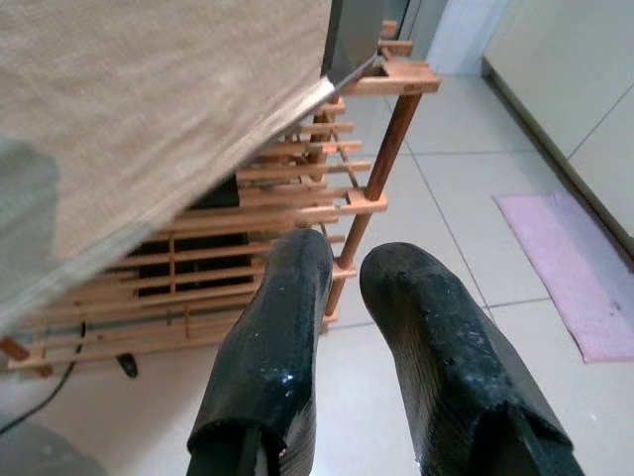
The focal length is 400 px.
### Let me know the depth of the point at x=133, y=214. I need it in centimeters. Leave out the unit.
21.7

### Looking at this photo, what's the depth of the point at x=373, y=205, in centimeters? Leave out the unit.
53.1

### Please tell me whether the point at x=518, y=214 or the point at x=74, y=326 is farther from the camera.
point at x=518, y=214

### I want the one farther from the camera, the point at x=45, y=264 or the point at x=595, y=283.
point at x=595, y=283

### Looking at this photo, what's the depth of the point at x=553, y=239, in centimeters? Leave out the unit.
105.3

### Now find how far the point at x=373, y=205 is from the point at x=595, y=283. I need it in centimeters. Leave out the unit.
78.4

